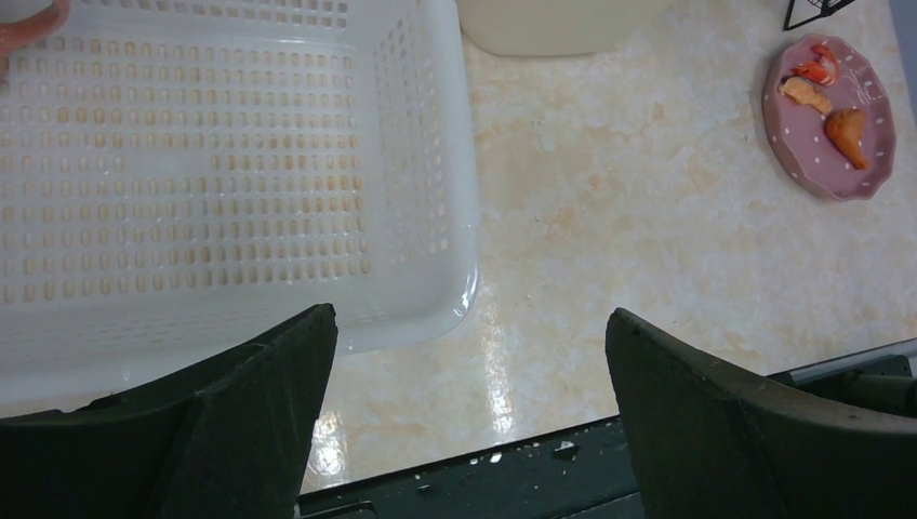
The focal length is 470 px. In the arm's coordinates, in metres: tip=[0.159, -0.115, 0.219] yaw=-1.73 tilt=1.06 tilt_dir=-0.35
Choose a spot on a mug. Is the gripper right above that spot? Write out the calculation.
Mug: at (29, 29)
Where the gripper would land: (400, 325)
Gap right in the picture ≈ -0.207 m
Gap up in the picture ≈ 0.167 m
Picture right, in the arm's axes = (cos(yaw), sin(yaw)) = (cos(-1.73), sin(-1.73)) = (-0.159, -0.987)
Picture up, in the arm's axes = (-sin(yaw), cos(yaw)) = (0.987, -0.159)
Move = gap right × picture right + gap up × picture up = -0.207 × (-0.159, -0.987) + 0.167 × (0.987, -0.159) = (0.198, 0.178) m
Goal = tip + move = (0.159, -0.115) + (0.198, 0.178) = (0.357, 0.063) m
Distance to move = √(0.198² + 0.178²) = 0.266 m
Lined up (within 0.02 m)? 0.266 ≥ 0.02, so no
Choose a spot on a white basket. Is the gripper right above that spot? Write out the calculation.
White basket: at (240, 177)
Where the gripper would land: (400, 325)
Gap right in the picture ≈ -0.095 m
Gap up in the picture ≈ 0.102 m
Picture right, in the arm's axes = (cos(yaw), sin(yaw)) = (cos(-1.73), sin(-1.73)) = (-0.159, -0.987)
Picture up, in the arm's axes = (-sin(yaw), cos(yaw)) = (0.987, -0.159)
Move = gap right × picture right + gap up × picture up = -0.095 × (-0.159, -0.987) + 0.102 × (0.987, -0.159) = (0.116, 0.078) m
Goal = tip + move = (0.159, -0.115) + (0.116, 0.078) = (0.275, -0.037) m
Distance to move = √(0.116² + 0.078²) = 0.140 m
Lined up (within 0.02 m)? 0.140 ≥ 0.02, so no
